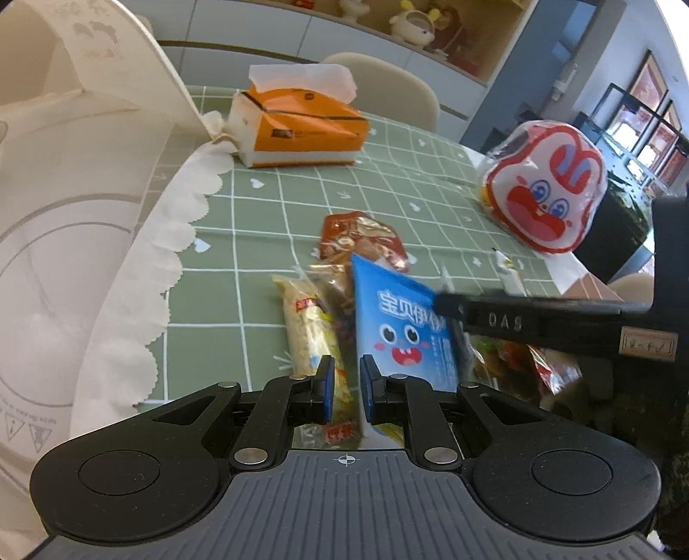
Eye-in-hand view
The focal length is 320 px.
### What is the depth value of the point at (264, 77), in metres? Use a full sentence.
Relative to the camera, the point at (264, 77) sits at a depth of 0.284 m.

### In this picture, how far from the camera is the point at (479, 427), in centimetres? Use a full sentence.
The camera sees the point at (479, 427) at a depth of 7.1 cm.

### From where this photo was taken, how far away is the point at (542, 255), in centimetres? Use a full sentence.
Measured from the camera, the point at (542, 255) is 46.8 cm away.

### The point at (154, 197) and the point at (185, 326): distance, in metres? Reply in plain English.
Straight-line distance, the point at (154, 197) to the point at (185, 326): 0.145 m.

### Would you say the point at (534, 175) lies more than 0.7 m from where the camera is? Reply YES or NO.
NO

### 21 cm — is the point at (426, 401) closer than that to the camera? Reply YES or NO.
YES

